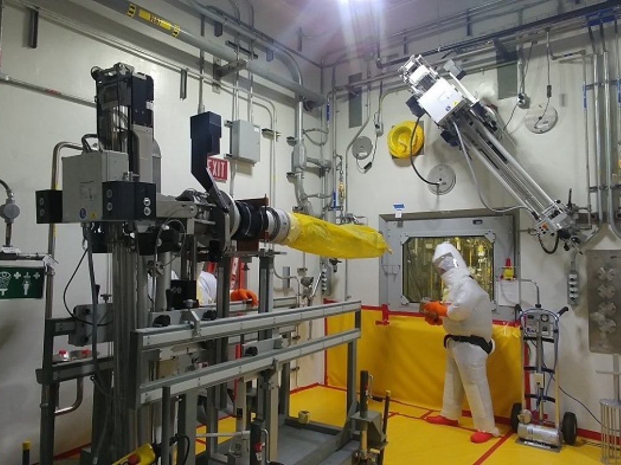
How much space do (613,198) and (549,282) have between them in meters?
0.89

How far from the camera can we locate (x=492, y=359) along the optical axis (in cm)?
446

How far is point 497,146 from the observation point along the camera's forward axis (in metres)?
4.25

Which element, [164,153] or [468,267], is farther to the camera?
[468,267]

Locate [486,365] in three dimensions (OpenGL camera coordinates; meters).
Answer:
(1.62, -1.24, -4.40)

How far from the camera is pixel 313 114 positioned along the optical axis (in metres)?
5.89

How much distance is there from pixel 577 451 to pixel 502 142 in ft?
9.05

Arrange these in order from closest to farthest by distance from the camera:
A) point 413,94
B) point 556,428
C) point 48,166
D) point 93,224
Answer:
1. point 93,224
2. point 48,166
3. point 556,428
4. point 413,94

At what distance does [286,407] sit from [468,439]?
1.68m

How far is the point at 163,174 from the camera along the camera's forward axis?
3.97 metres

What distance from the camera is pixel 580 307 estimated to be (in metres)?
4.22

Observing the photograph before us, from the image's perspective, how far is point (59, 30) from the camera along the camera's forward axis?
3.30 metres

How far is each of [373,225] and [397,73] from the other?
1.74 meters

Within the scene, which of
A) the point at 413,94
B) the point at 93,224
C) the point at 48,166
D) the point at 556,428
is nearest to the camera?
the point at 93,224

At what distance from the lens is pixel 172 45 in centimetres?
409

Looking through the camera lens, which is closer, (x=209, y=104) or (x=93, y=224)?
(x=93, y=224)

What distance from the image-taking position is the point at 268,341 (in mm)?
2479

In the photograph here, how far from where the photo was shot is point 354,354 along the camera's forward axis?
10.5 ft

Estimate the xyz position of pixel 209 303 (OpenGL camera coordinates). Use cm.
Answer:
(-78, -55, -358)

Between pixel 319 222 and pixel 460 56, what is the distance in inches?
117

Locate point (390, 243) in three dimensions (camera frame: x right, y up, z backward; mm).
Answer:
(924, -133, -5482)

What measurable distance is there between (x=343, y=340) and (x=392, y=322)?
7.50ft

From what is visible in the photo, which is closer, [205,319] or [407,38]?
[205,319]
